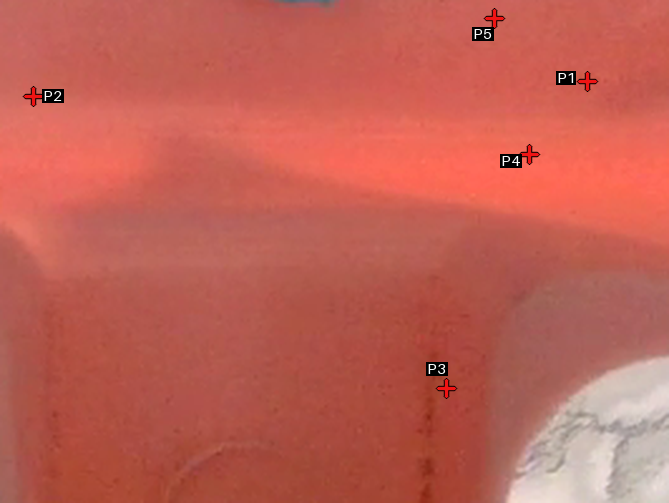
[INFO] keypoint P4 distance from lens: 74 mm
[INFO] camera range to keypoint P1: 84 mm
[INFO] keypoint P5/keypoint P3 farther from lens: Keypoint P5
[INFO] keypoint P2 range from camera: 80 mm
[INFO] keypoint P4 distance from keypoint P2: 40 mm
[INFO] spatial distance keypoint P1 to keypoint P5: 9 mm
